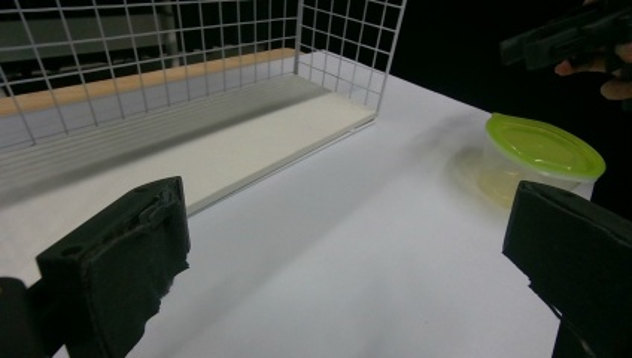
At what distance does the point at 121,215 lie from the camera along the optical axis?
6.9 centimetres

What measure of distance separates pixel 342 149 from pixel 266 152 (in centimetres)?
9.2

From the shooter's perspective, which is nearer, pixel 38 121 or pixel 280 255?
pixel 280 255

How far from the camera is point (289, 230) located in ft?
0.858

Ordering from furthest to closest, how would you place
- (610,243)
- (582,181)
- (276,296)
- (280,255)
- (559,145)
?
1. (559,145)
2. (582,181)
3. (280,255)
4. (276,296)
5. (610,243)

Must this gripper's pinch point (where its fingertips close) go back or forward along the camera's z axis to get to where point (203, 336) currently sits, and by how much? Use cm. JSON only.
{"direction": "forward", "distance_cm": 7.4}

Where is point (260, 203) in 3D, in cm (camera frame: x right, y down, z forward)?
(-4.9, 2.1, 28.1)

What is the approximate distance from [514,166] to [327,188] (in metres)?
0.174

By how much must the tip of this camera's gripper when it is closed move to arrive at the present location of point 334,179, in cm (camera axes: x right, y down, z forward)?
(0.9, -0.7, 20.8)

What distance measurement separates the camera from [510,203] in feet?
1.046

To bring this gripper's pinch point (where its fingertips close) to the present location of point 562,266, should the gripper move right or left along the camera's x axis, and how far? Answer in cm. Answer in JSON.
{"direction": "right", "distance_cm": 4.3}

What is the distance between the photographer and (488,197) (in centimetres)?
33.2

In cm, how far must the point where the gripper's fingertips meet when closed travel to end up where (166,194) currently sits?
5.7

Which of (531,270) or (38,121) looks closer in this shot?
(531,270)

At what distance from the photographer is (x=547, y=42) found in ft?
0.918

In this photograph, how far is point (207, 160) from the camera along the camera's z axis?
29.8 cm

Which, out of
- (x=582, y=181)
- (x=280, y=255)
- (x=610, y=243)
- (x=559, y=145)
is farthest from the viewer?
(x=559, y=145)

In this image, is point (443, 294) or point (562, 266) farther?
point (443, 294)

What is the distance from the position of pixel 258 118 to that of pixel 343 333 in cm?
25.2

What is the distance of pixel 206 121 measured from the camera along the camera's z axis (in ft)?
1.153

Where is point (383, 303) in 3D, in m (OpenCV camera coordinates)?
(0.046, 0.084, 0.220)

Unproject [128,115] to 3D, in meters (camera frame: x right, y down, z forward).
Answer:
(-0.197, -0.067, 0.339)

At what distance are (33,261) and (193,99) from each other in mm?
242

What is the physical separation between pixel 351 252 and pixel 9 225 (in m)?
0.234

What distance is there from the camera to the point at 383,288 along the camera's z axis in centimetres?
22.9

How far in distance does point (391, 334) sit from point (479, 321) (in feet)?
0.213

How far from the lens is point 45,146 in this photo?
0.922 ft
